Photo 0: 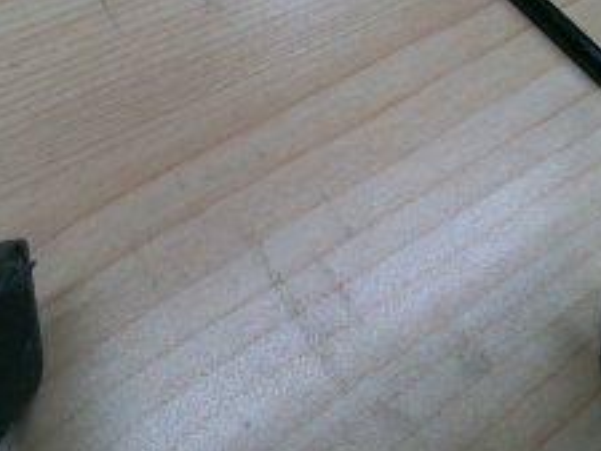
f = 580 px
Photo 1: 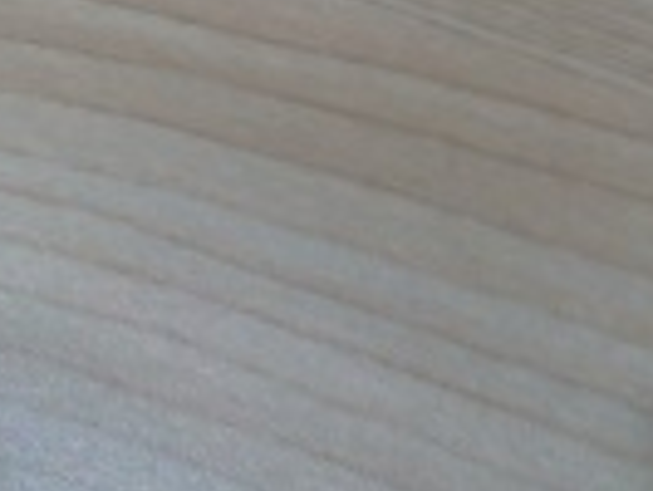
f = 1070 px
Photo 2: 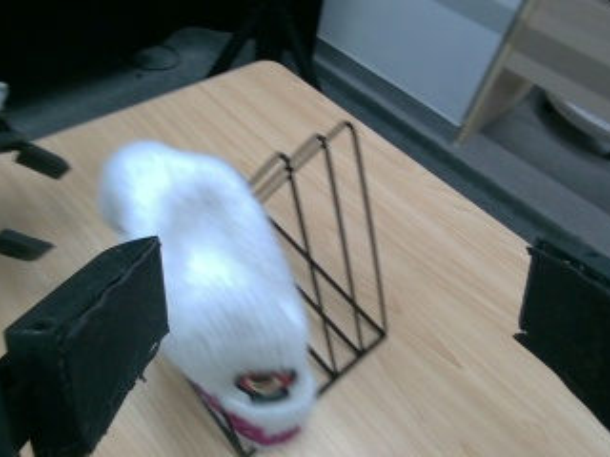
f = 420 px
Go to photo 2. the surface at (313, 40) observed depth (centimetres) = 158
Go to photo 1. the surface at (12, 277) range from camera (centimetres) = 11
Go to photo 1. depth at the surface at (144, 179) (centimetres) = 12
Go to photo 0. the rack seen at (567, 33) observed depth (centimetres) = 13
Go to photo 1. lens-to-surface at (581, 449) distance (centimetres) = 10
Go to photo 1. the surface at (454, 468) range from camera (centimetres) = 10
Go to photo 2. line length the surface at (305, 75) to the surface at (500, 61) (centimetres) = 63
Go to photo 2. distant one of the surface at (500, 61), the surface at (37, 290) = surface at (500, 61)
